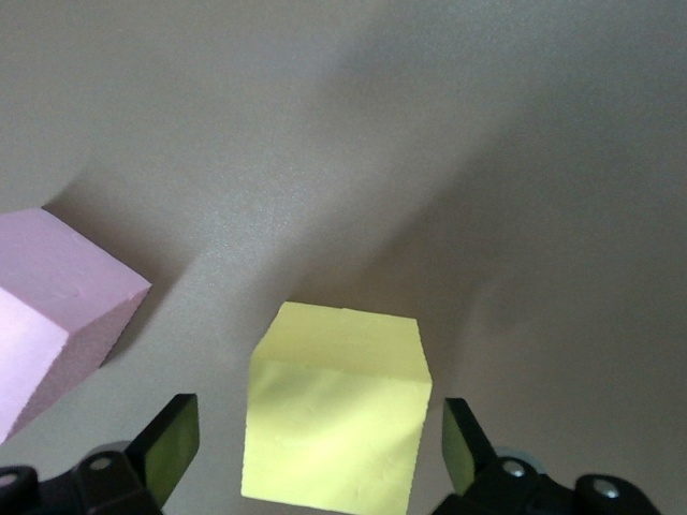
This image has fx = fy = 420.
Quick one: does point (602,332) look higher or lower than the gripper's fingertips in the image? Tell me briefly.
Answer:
Point (602,332) is higher in the image.
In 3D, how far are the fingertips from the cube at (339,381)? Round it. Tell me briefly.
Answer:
About 3 cm straight-line.
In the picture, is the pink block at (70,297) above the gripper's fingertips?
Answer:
Yes.
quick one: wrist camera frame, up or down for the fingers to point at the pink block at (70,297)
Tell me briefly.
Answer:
Nudge it up.
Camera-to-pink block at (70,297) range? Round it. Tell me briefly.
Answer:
Estimated at 16 cm.
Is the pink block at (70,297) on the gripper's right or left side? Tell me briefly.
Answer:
Left!
